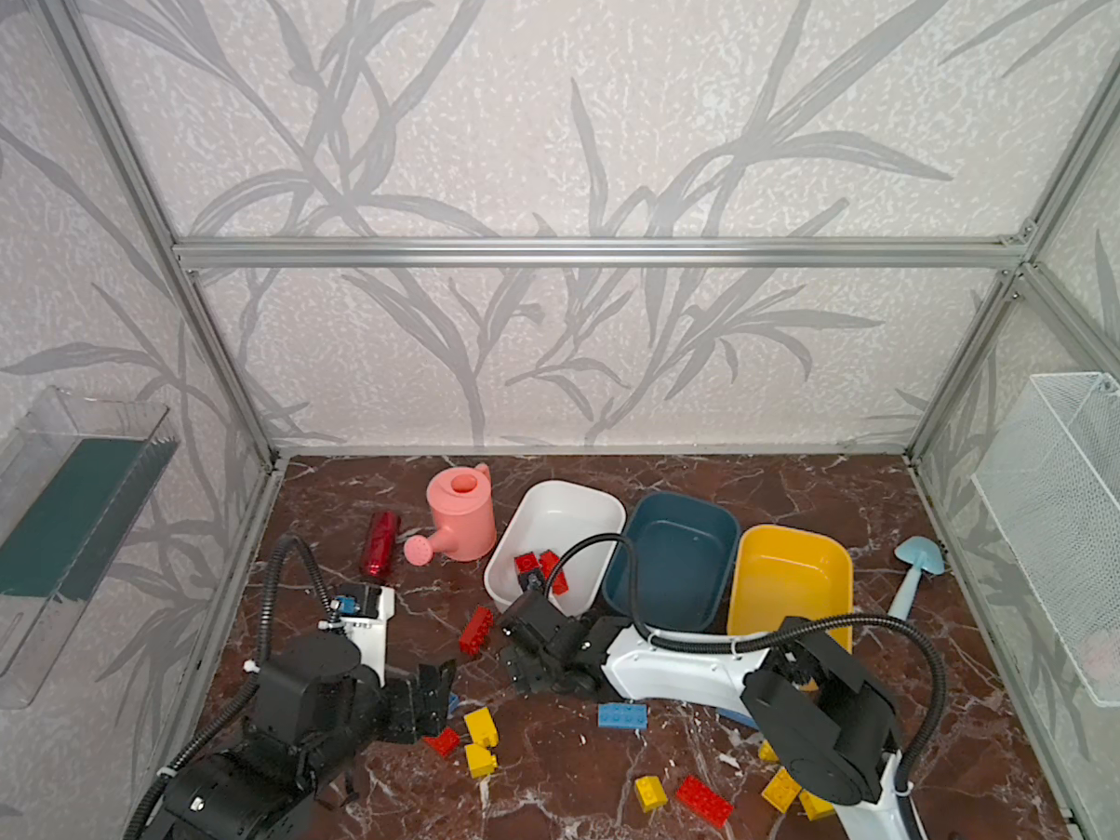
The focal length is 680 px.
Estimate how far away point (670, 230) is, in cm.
96.1
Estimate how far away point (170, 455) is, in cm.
78.3
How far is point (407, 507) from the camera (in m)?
1.155
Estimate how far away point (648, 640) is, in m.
0.644
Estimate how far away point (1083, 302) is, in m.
0.891
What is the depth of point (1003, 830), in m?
0.833
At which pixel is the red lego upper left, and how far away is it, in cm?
(472, 641), 96.5 cm
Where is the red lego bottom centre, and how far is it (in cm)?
(697, 795), 83.2 cm
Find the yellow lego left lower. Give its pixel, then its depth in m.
(482, 764), 0.860 m
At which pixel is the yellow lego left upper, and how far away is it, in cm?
(483, 730), 87.6 cm
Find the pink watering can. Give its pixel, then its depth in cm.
(460, 499), 101.6 cm
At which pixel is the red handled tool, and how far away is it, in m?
(380, 541), 1.063 m
